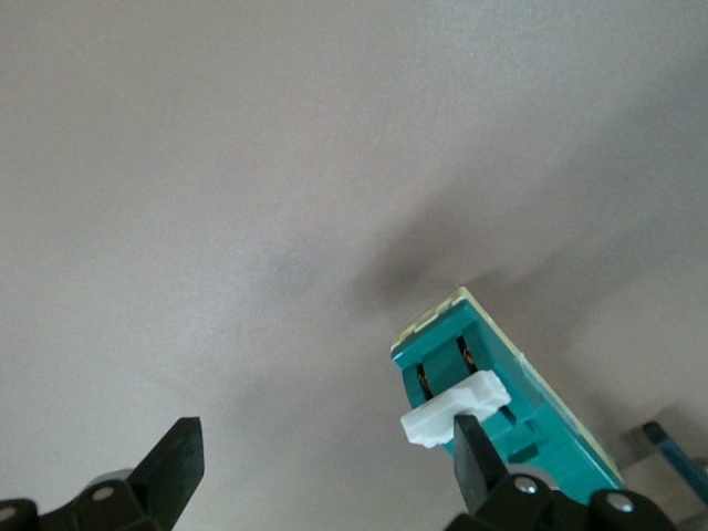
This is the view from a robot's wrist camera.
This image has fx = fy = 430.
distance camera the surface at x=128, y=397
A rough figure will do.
Measured from the camera, the surface at x=128, y=397 is 27 cm away.
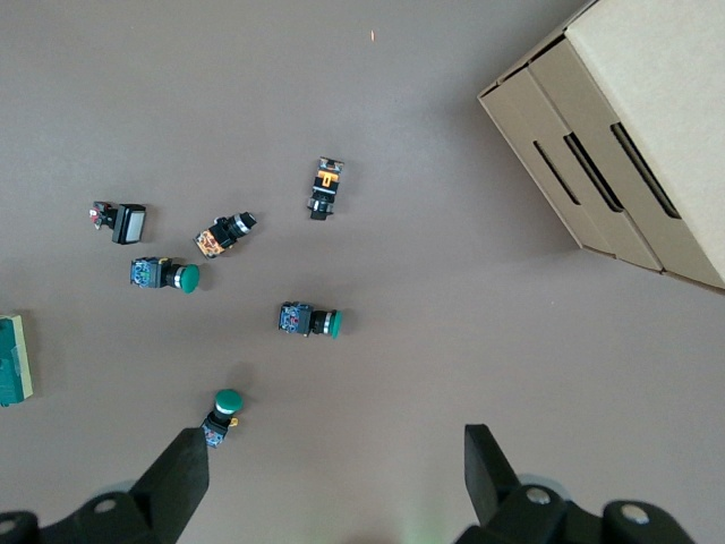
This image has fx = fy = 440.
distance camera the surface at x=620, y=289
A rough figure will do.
Measured from the camera, the surface at x=620, y=289 is 59 cm away.
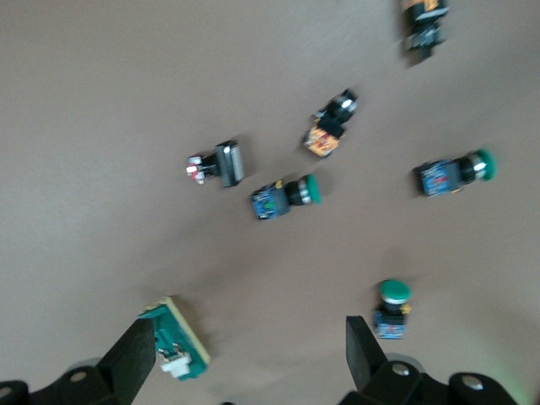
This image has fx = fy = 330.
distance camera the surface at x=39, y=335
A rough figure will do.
Measured from the camera, the surface at x=39, y=335 is 48 cm away.
